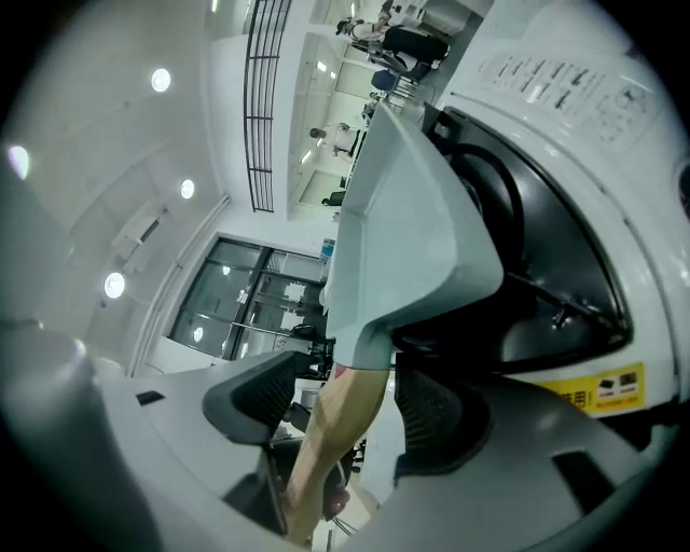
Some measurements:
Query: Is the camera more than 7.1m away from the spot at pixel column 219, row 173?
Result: No.
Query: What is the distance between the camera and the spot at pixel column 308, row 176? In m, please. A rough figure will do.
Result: 4.98m.
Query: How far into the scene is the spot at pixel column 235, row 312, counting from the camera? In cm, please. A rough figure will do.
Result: 337cm.
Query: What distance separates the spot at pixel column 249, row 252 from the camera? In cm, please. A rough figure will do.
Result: 424cm.
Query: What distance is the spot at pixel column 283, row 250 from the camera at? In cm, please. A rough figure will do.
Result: 450cm.
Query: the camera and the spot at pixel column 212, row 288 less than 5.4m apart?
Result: Yes.
